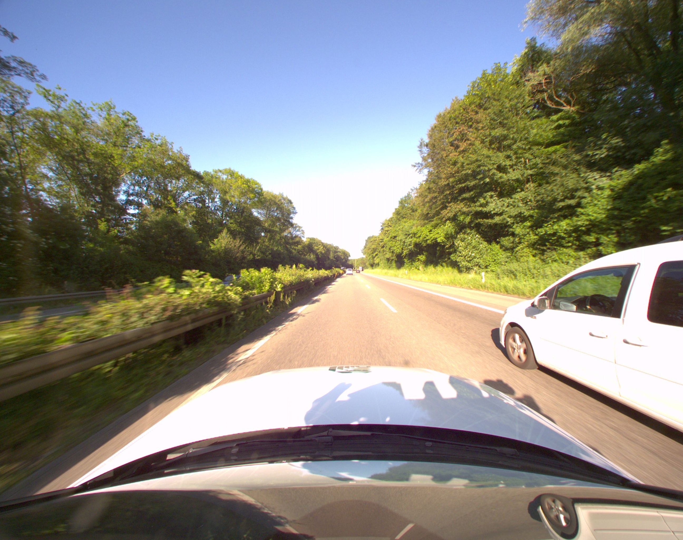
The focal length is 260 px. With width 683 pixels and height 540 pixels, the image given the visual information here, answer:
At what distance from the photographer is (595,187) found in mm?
12296

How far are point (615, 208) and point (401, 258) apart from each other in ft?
155

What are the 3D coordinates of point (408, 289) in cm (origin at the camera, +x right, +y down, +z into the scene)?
(440, 147, 1803)

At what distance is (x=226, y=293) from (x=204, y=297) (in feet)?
4.25

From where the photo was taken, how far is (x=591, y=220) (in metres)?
12.1

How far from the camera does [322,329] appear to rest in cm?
647

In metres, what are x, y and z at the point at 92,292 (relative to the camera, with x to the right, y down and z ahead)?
(-16.73, 1.58, 16.87)

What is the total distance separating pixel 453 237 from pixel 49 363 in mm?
26694

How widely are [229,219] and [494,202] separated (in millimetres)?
49840

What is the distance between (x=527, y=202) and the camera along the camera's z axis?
18.9 meters

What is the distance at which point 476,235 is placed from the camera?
2303 cm

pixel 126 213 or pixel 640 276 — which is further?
pixel 126 213

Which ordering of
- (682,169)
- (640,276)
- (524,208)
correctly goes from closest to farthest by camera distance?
(640,276) < (682,169) < (524,208)

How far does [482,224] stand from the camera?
22.5 metres

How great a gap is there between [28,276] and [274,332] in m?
19.2

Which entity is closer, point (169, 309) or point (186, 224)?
point (169, 309)

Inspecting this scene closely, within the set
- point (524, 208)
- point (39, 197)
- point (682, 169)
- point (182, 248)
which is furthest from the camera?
point (182, 248)

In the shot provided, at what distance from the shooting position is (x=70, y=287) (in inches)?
678

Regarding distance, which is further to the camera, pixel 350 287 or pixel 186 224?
pixel 186 224

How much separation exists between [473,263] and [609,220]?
11.7 m

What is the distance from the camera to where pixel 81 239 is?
18975 mm

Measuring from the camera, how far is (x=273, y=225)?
75843mm

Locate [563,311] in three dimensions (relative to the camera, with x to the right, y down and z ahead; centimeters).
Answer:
(275, 53, 323)
